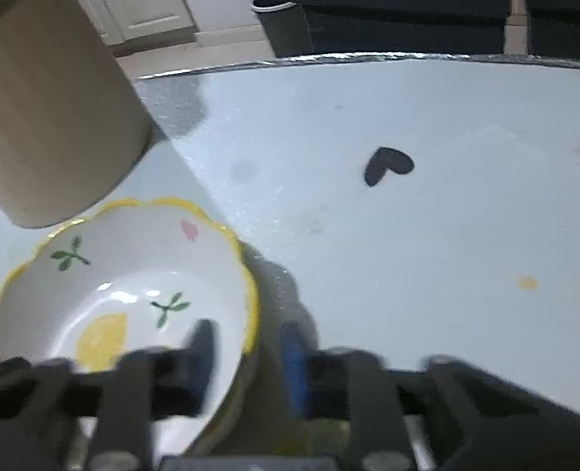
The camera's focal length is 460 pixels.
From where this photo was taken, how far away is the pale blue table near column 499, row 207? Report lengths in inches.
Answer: approx. 8.5 in
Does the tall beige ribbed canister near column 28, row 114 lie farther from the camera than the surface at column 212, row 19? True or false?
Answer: false
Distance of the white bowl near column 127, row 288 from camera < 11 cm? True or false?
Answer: false
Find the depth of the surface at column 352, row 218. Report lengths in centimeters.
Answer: approx. 23.6 cm
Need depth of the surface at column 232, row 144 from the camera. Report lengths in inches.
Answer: approx. 11.8 in
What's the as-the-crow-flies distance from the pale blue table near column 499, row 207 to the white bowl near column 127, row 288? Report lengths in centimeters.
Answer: approx. 19.0 cm
